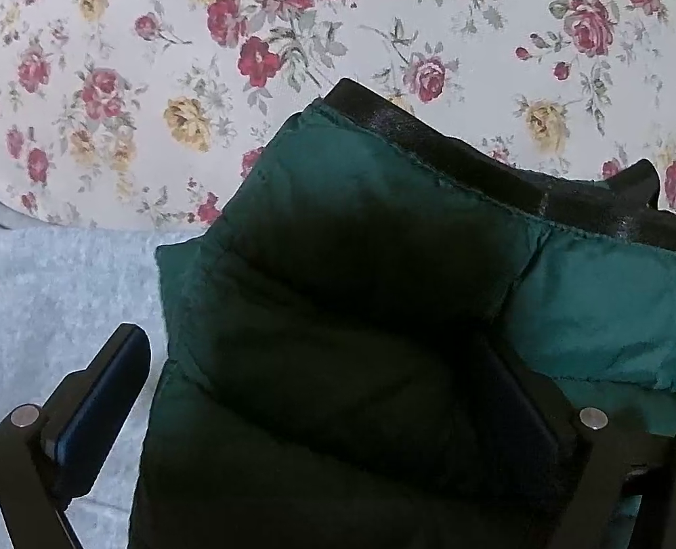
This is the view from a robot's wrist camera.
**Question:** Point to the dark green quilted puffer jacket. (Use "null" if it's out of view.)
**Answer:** (449,308)

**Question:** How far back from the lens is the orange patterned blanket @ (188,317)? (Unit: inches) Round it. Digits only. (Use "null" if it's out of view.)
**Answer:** null

